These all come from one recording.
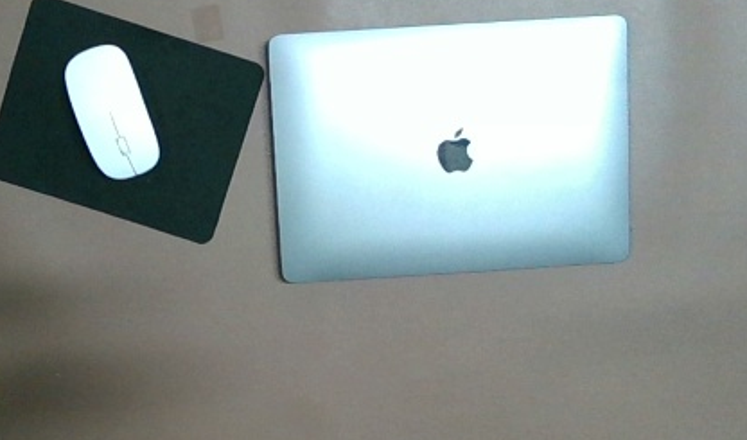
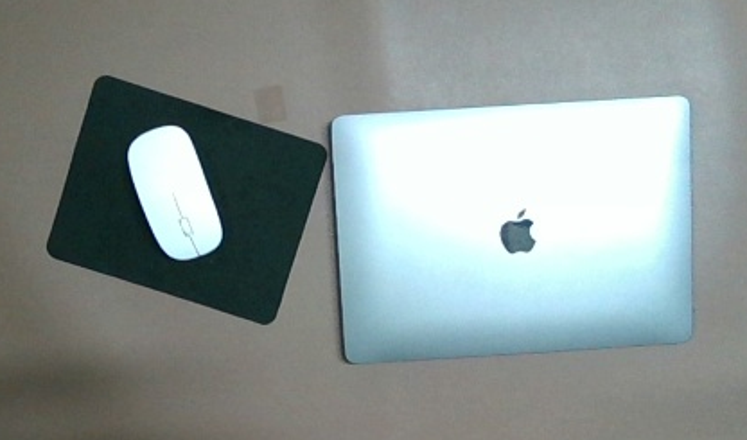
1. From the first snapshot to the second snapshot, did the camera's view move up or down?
Up.
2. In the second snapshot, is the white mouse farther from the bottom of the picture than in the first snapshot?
No.
